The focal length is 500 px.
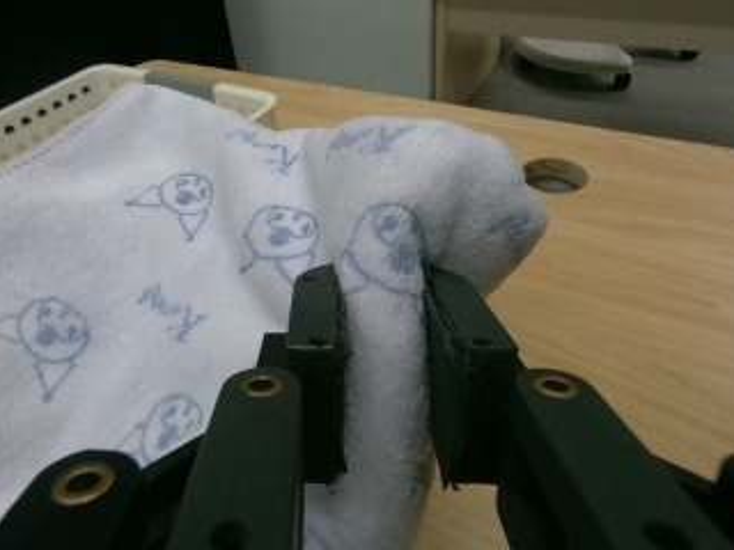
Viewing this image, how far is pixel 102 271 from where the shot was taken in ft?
0.413

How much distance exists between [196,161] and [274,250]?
0.058 m

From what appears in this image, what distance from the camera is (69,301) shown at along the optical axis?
0.117 m

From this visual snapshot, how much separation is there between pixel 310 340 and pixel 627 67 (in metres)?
1.897

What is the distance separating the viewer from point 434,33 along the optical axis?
1385 millimetres

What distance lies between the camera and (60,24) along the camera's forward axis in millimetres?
1036

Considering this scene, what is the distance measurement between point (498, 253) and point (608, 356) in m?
0.201

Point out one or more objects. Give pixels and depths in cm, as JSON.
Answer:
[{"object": "towel", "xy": [79, 333], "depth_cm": 11.1}]

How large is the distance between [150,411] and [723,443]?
0.827 feet

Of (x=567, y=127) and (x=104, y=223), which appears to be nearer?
(x=104, y=223)

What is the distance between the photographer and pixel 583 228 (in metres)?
0.347

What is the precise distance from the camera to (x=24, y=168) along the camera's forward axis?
145 millimetres

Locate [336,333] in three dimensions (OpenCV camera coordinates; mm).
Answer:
(-5, 9, 78)

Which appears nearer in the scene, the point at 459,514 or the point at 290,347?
the point at 290,347

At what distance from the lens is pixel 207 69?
2.016ft

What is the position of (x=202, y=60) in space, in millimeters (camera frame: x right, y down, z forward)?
(-454, -593, 1345)

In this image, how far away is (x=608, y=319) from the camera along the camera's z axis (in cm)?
28.9

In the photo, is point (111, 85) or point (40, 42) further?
point (40, 42)
